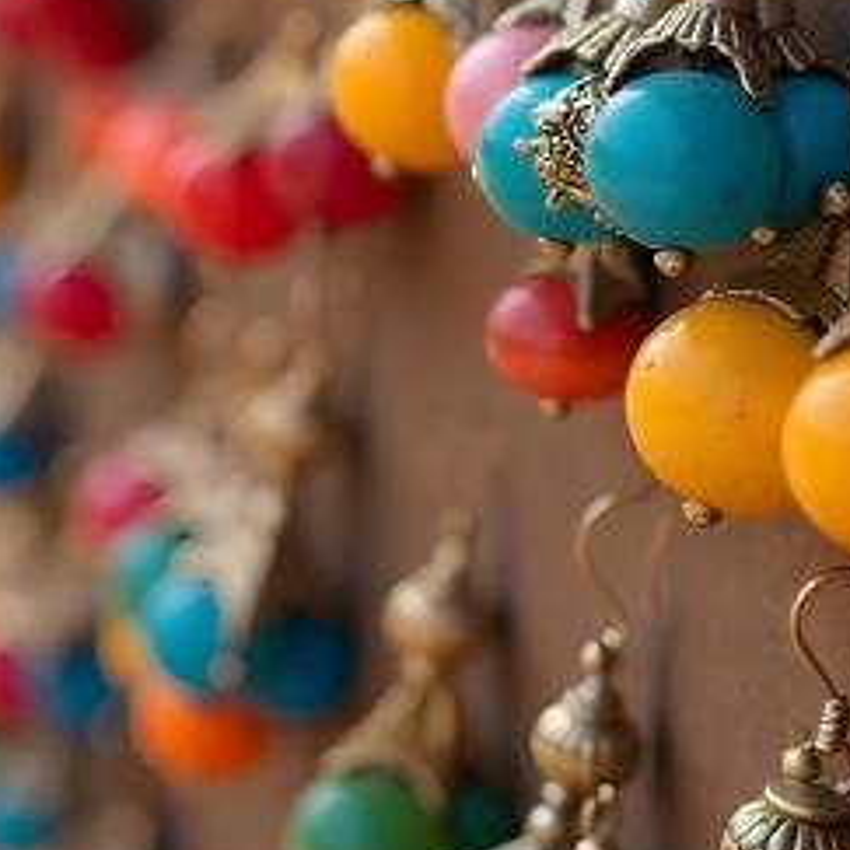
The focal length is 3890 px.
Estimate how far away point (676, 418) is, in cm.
24.2
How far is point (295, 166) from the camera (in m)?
0.315
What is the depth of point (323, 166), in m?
0.314
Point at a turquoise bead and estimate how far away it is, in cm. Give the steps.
Location: (683, 162)
Edge pixels: (592, 134), (778, 187)
Span in pixels = sqrt((778 - 592)**2 + (187 - 134)**2) = 193 px
Real span ~ 1.2 cm
Distance from the camera = focal length * real span / span in pixels = 3890 * 1.2 / 193 = 24.2 cm
